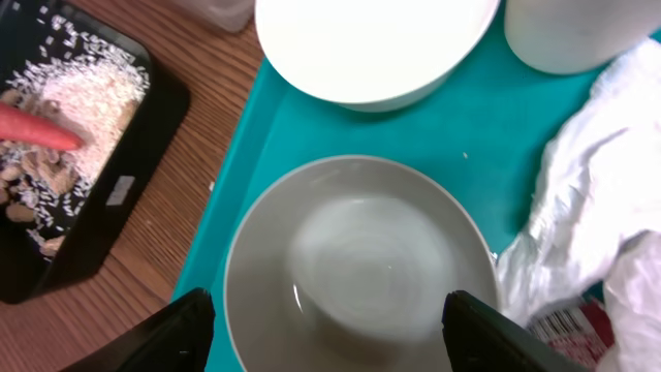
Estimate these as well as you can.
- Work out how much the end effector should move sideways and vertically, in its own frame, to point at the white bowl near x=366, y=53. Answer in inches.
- Right by 0.7 inches and up by 2.4 inches.
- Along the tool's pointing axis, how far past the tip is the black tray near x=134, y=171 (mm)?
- 134 millimeters.
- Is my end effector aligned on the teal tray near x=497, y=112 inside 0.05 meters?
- No.
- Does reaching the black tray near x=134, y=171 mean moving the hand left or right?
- Left.
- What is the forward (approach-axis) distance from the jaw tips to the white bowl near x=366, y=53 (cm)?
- 10.3 centimeters.
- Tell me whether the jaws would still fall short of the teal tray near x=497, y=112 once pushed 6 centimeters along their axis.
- Yes.
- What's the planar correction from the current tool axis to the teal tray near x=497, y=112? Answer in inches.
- Right by 3.6 inches and up by 1.3 inches.
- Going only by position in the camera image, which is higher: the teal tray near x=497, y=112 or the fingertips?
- The teal tray near x=497, y=112.
